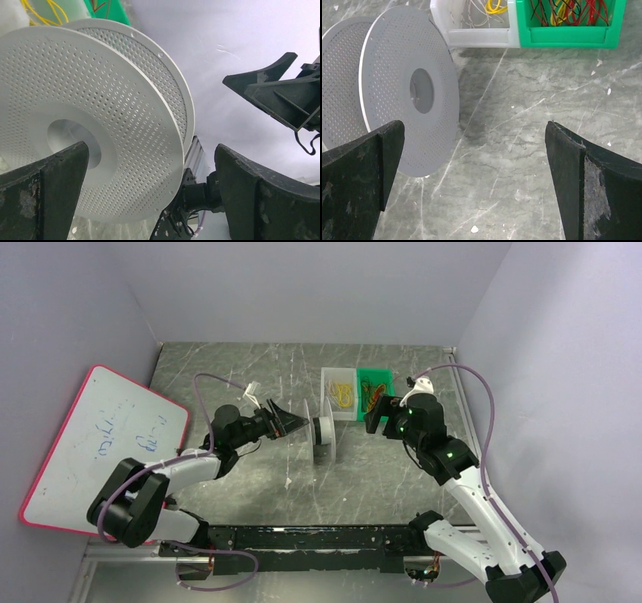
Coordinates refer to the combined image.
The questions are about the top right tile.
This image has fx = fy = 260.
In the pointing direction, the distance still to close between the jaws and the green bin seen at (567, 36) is 18.5 centimetres.
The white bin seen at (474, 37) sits 24.4 centimetres from the gripper's fingertips.
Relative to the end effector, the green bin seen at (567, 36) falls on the right.
